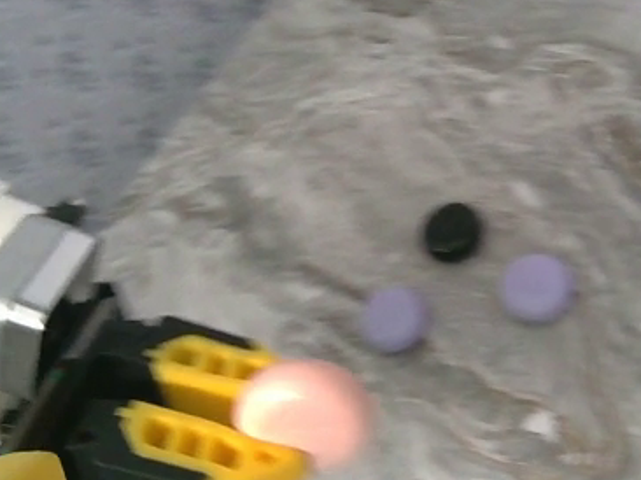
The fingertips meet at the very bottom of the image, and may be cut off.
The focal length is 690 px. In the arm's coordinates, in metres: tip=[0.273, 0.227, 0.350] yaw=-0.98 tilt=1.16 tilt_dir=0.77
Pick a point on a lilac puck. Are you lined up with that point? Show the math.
Lilac puck: pixel (540, 284)
Going straight down, the gripper lands: below the image
Offset right in the image: about -0.026 m
Offset up in the image: about 0.223 m
Image right, in the arm's axes = (cos(yaw), sin(yaw)) = (cos(-0.98), sin(-0.98)) = (0.557, -0.830)
Image up, in the arm's axes = (-sin(yaw), cos(yaw)) = (0.830, 0.557)
Move = offset right * image right + offset up * image up = -0.026 * (0.557, -0.830) + 0.223 * (0.830, 0.557) = (0.171, 0.146) m
Target = tip + move = (0.273, 0.227) + (0.171, 0.146) = (0.444, 0.373) m
Length of the move = sqrt(0.171^2 + 0.146^2) = 0.225 m
Lined up (within 0.02 m)? 0.225 >= 0.02, so no
